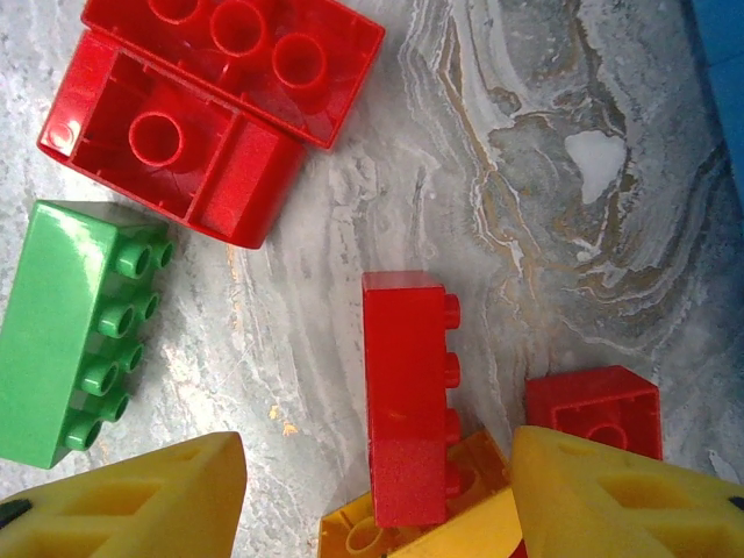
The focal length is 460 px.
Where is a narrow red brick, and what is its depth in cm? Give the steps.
Position in the image: (407, 384)
Edges: (366, 399), (446, 399)
Size in the image = 446 - 366 = 80 px
True size ≈ 2.0 cm
Distance from the camera = focal length · true size / size in the image = 460 · 2.0 / 80 = 11.5 cm
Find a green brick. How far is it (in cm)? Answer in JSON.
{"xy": [76, 337], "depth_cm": 10.6}
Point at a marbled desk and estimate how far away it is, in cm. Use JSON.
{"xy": [558, 174], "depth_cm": 13.8}
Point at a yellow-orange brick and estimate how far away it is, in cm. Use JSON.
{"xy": [465, 517], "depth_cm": 12.0}
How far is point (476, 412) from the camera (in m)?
0.149
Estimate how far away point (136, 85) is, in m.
0.111
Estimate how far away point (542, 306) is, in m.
0.144
